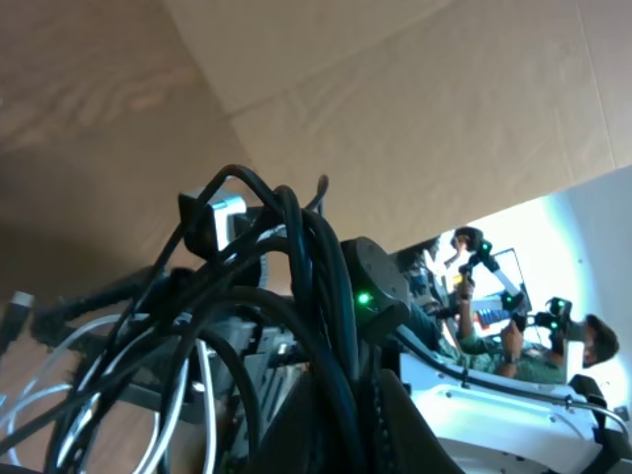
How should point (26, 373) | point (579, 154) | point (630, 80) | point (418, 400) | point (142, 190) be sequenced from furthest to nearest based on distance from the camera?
point (579, 154)
point (630, 80)
point (142, 190)
point (26, 373)
point (418, 400)

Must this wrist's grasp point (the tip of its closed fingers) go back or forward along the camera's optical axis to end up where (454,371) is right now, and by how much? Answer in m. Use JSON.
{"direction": "forward", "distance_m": 0.266}

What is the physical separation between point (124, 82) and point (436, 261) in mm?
3057

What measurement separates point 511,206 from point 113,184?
28.36 inches

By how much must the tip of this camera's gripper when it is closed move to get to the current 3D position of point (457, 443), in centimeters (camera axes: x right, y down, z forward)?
(11.3, 13.8, 25.2)

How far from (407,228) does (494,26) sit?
412 mm

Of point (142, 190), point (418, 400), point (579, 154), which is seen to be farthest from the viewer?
point (579, 154)

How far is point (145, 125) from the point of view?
62.8cm

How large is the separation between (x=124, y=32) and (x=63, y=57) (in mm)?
162

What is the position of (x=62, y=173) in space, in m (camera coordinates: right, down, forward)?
(-0.266, -0.067, 0.466)

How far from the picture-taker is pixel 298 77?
2.675 feet

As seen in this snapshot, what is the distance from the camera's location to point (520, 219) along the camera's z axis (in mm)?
3399

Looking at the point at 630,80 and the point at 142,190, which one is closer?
the point at 142,190

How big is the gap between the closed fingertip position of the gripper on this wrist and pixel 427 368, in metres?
0.29

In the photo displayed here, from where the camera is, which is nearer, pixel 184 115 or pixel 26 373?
pixel 26 373

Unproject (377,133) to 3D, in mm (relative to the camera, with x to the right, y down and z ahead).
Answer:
(122, -203, 834)

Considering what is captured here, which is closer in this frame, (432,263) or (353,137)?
(353,137)

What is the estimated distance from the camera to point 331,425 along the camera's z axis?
0.256 ft

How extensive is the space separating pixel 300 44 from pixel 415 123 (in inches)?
10.17

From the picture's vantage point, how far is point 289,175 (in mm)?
907

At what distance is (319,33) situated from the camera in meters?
0.77

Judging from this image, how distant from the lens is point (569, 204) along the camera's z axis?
3.28 meters

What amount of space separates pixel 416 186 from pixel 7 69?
671mm

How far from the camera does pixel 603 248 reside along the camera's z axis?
3350 millimetres

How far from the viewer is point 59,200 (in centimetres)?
45.2

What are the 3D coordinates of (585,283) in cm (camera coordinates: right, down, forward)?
(230.7, 40.0, 349.6)

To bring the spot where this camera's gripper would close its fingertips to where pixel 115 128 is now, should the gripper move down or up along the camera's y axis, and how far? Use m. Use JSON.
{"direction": "up", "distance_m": 0.174}
